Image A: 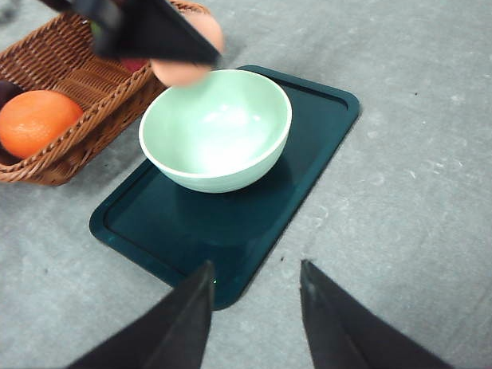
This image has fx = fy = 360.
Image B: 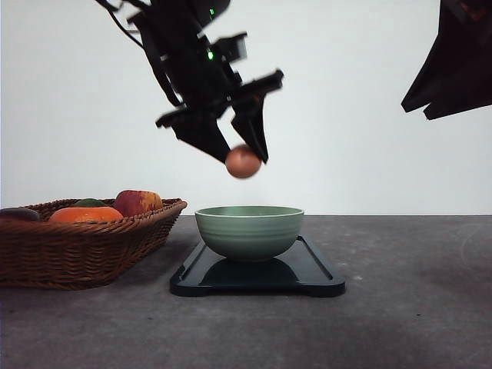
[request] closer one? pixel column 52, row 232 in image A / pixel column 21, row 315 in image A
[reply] Pixel column 21, row 315 in image A is the nearer one.
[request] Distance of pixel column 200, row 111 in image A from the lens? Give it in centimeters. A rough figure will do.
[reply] 36 centimetres from the camera.
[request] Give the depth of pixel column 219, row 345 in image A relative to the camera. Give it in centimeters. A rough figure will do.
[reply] Pixel column 219, row 345 in image A sits about 26 centimetres away.
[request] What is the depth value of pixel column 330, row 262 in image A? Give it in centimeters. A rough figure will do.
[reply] The camera is 29 centimetres from pixel column 330, row 262 in image A.
